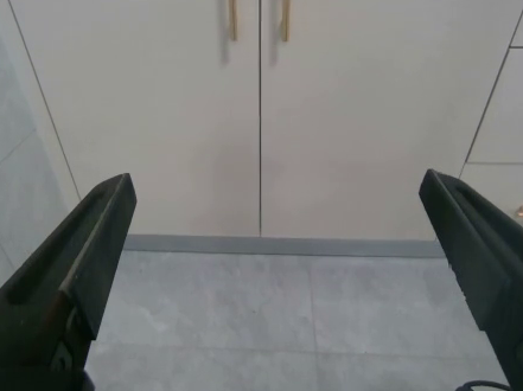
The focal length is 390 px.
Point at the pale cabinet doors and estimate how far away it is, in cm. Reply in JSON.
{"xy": [371, 102], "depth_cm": 71.4}
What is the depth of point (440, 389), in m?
0.790
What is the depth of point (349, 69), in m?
0.677
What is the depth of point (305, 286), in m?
0.993
